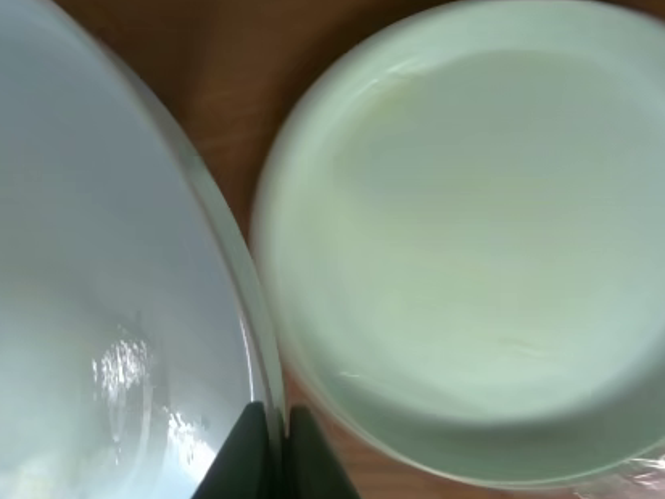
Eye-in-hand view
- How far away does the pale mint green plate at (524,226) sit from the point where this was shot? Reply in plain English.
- The depth of the pale mint green plate at (524,226) is 0.221 metres.
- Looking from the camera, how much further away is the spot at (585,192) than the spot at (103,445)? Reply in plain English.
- Seen from the camera, the spot at (585,192) lies further off than the spot at (103,445) by about 0.091 metres.
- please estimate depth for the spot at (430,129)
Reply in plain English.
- From where the picture was taken, the spot at (430,129) is about 0.220 metres away.
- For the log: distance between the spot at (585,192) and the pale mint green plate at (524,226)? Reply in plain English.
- In the real scene, the spot at (585,192) and the pale mint green plate at (524,226) are separated by 0.025 metres, point to point.
